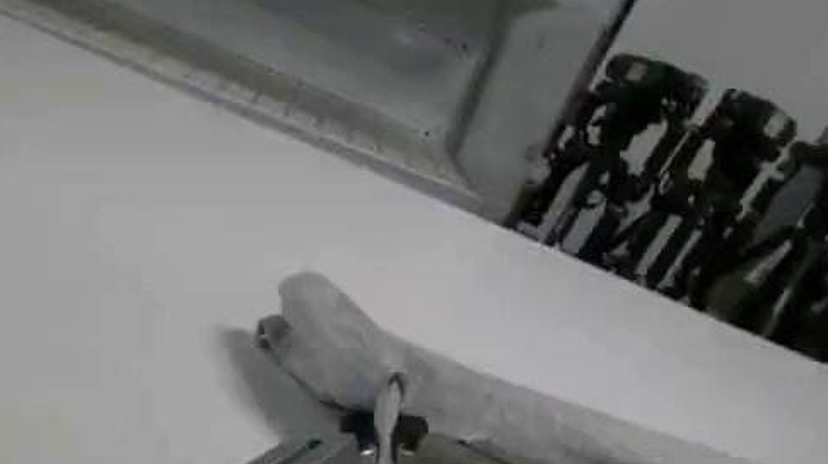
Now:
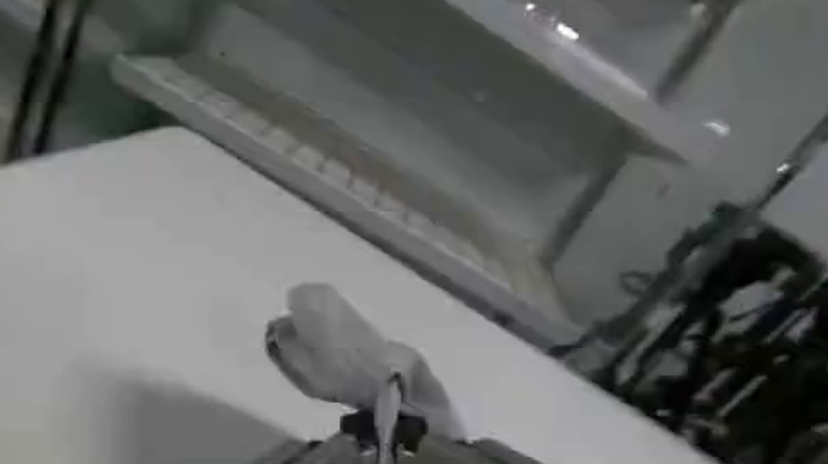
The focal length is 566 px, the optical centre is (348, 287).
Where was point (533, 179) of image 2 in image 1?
[423, 66]
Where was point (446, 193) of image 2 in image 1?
[339, 96]
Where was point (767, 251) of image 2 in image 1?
[649, 85]
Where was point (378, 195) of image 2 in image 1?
[255, 97]
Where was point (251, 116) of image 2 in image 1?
[103, 32]
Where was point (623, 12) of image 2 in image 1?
out of view
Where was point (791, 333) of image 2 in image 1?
[694, 172]
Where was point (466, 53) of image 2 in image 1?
out of view
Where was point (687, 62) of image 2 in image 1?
out of view
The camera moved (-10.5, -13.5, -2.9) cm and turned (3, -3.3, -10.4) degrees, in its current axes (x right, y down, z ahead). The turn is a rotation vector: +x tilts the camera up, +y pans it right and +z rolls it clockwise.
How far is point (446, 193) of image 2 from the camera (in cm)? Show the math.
In image 1: (339, 96)
Lens distortion: small
Corrected for the turn = (339, 96) rotated by (-3, 3.3, 10.4) degrees = (403, 132)
Parallax in y = 132 - 193 = -61 px
Pixels from centre = 132 - 287 = -155 px
Depth = (focal length * move down - pixels from centre * move ahead) / parallax = (566 * (-13.5) - (-155) * (-2.9)) / (-61) = (-7641 - 449.5) / (-61) = -8090.5 / (-61) = 132.6 cm
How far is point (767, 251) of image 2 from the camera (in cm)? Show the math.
In image 1: (649, 85)
Lens distortion: small
Corrected for the turn = (649, 85) rotated by (-3, 3.3, 10.4) degrees = (717, 173)
Parallax in y = 173 - 251 = -78 px
Pixels from centre = 173 - 287 = -114 px
Depth = (focal length * move down - pixels from centre * move ahead) / parallax = (566 * (-13.5) - (-114) * (-2.9)) / (-78) = (-7641 - 330.6) / (-78) = -7971.6 / (-78) = 102.2 cm
